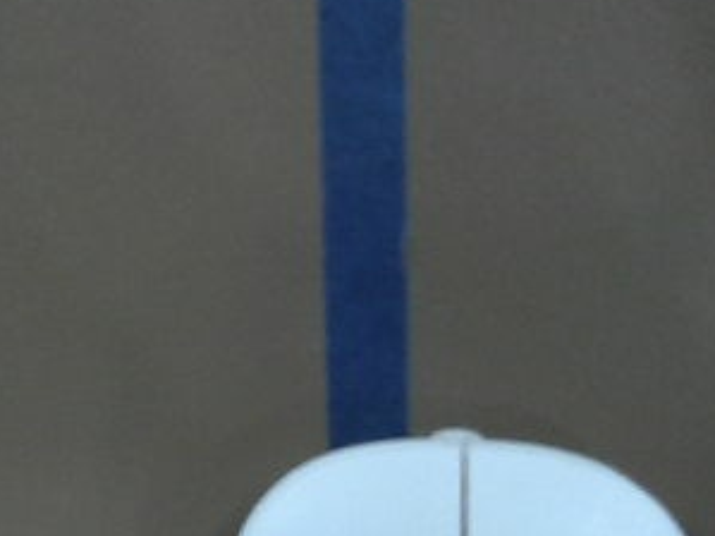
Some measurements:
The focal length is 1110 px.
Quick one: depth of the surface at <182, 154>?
5.4 inches
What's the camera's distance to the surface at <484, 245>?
5.4 inches
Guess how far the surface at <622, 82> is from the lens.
5.2 inches
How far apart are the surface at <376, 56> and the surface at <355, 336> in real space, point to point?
1.4 inches
